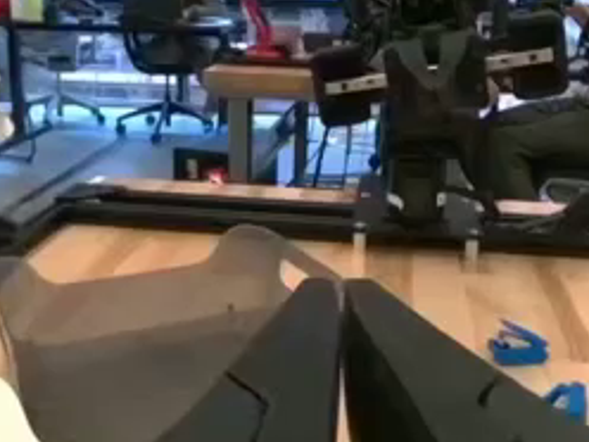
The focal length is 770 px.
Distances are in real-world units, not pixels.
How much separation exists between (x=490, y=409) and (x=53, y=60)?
5101mm

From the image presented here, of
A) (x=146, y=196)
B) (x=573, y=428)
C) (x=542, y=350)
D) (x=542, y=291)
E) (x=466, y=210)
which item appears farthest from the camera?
(x=146, y=196)

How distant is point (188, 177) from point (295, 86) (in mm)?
791

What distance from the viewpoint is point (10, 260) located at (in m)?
0.485

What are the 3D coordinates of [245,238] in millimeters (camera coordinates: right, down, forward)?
(-35, 12, 557)

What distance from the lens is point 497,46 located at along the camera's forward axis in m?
0.577

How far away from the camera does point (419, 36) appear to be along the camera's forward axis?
578 mm

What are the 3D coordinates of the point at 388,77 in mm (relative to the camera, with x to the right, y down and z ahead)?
(71, -110, 584)

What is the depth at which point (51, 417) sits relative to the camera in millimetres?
397

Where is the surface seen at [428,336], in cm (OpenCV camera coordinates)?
(1.5, 1.3, 8.6)

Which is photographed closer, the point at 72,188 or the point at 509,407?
the point at 509,407

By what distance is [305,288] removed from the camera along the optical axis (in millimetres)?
104

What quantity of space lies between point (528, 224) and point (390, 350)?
0.722 metres

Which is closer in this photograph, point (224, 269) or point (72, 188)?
point (224, 269)

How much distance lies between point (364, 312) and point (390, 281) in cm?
60.1

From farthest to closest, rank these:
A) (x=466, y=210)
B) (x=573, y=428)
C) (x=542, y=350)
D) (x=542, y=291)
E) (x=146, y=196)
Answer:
(x=146, y=196) > (x=466, y=210) > (x=542, y=291) > (x=542, y=350) > (x=573, y=428)

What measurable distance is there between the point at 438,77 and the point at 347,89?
3.14 inches

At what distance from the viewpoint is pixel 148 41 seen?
438.6cm

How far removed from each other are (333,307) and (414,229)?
2.223 ft

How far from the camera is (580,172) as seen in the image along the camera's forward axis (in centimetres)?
244.2

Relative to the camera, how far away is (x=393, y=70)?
576 millimetres

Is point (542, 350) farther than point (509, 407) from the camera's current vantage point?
Yes

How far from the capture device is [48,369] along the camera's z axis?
38.7 cm
